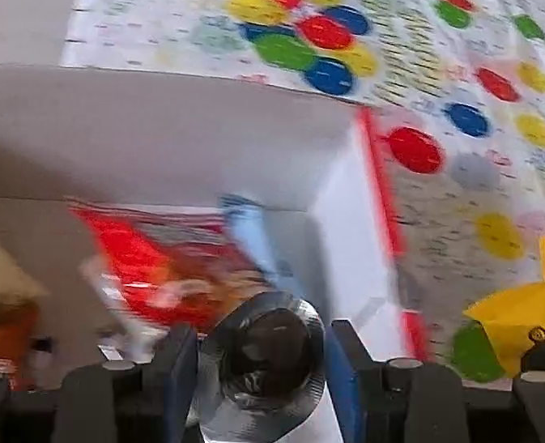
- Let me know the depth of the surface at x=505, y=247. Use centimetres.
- About 43.1 centimetres.
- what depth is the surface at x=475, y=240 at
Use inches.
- About 16.8 inches.
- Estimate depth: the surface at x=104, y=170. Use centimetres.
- About 33.6 centimetres.
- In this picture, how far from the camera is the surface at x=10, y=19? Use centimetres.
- About 42.8 centimetres.
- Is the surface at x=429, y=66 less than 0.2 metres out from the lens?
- No.
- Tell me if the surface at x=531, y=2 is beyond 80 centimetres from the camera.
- No.
